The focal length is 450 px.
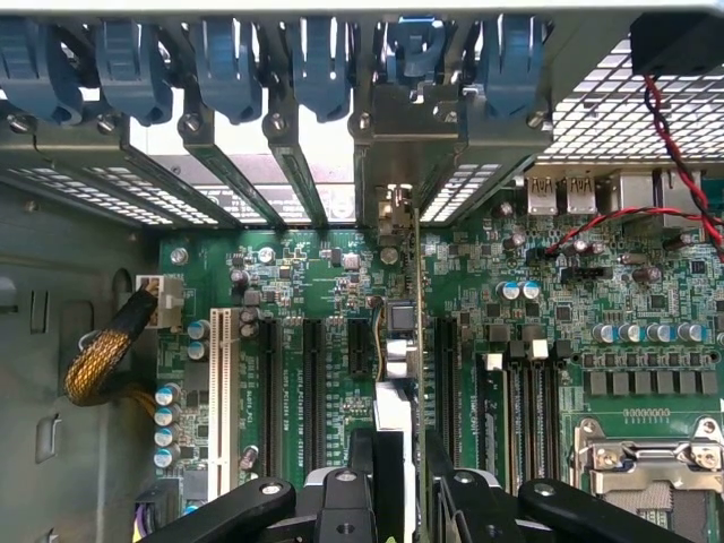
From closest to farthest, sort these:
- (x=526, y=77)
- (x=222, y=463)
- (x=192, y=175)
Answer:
(x=526, y=77) < (x=192, y=175) < (x=222, y=463)

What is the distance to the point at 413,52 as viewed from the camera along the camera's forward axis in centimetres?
9.5

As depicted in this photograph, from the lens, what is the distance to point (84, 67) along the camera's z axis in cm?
10.0

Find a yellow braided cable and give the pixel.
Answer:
(103, 356)

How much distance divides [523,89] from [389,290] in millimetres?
129

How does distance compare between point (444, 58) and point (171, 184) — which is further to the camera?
point (171, 184)

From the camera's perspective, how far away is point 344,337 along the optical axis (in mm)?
212

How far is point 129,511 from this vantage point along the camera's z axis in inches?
7.63

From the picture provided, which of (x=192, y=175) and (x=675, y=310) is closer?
(x=192, y=175)

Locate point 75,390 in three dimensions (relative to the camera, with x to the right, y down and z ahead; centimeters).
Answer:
(-9.4, 3.7, 14.4)

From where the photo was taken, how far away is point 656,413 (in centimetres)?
20.8

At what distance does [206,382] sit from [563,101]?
18.3 cm

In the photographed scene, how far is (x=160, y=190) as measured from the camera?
146 mm

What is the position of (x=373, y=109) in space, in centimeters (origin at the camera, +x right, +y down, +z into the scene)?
(0.3, -4.0, 10.5)

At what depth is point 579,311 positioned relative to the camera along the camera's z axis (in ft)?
0.698

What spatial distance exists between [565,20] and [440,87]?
0.028m

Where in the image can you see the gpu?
[398, 341]

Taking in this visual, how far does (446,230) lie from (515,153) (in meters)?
0.105

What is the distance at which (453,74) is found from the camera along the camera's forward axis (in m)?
0.102
